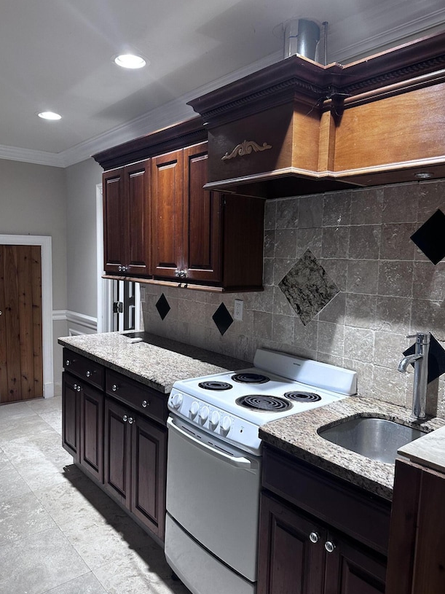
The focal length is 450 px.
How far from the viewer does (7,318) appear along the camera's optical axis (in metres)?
4.64

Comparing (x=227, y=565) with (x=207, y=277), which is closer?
(x=227, y=565)

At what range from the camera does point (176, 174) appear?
2598 mm

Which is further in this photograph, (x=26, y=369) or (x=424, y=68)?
(x=26, y=369)

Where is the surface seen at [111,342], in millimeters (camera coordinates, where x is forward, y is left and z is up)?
(3092, 764, -314)

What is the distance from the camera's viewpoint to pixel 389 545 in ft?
2.97

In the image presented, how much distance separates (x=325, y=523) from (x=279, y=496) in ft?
0.65

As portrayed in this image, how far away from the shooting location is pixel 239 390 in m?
2.07

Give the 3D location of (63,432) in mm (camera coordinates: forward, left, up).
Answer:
(3291, 1156, -986)

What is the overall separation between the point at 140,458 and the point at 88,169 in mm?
3056

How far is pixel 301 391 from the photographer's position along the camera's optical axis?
2110 millimetres

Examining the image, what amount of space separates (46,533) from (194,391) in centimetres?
137

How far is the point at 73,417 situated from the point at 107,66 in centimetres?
222

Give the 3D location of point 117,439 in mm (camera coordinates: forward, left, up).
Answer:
(2578, 599, -815)

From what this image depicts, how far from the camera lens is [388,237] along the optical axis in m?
1.89

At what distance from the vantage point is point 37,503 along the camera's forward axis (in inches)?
113

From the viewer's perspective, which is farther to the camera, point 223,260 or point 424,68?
point 223,260

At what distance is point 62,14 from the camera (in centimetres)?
197

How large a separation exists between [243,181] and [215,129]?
358mm

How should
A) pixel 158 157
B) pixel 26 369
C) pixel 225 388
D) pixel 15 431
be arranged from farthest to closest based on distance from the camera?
1. pixel 26 369
2. pixel 15 431
3. pixel 158 157
4. pixel 225 388

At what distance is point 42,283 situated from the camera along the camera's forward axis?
15.8 ft

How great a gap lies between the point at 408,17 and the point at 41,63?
74.2 inches

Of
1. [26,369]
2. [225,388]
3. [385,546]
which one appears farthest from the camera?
[26,369]
